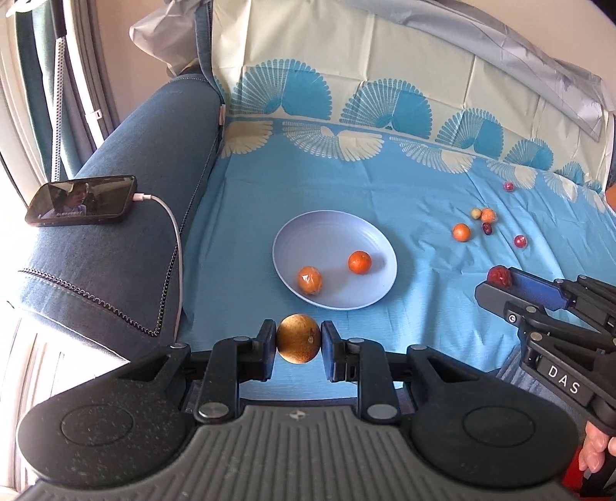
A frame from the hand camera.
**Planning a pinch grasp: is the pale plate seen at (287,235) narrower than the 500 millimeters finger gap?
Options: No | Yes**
Yes

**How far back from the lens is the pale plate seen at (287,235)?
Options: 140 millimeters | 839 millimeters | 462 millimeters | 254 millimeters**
462 millimeters

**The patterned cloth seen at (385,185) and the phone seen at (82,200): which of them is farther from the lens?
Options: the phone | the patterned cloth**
the patterned cloth

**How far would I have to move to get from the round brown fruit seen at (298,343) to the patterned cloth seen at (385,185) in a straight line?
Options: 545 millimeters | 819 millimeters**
545 millimeters

